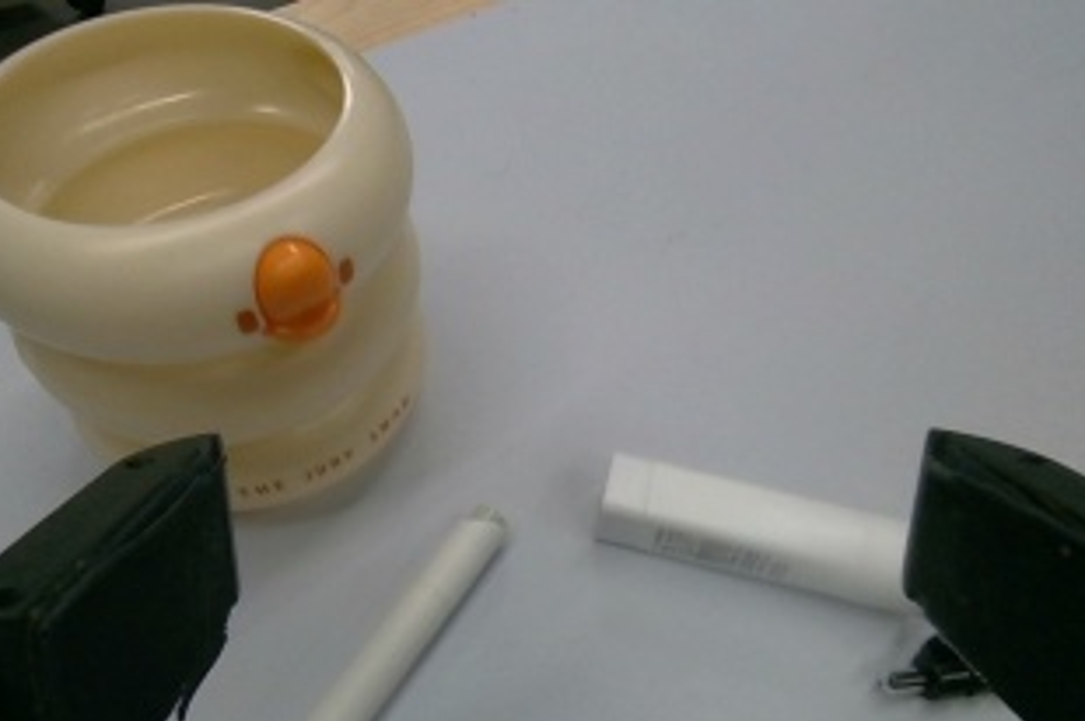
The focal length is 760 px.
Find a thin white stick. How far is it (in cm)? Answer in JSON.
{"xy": [379, 673], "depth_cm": 18.4}
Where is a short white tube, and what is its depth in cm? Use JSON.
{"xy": [754, 530], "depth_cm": 19.7}
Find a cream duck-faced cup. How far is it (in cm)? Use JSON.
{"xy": [183, 246], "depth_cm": 14.0}
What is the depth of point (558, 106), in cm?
33.3
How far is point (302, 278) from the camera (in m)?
0.14
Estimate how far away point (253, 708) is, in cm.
18.8
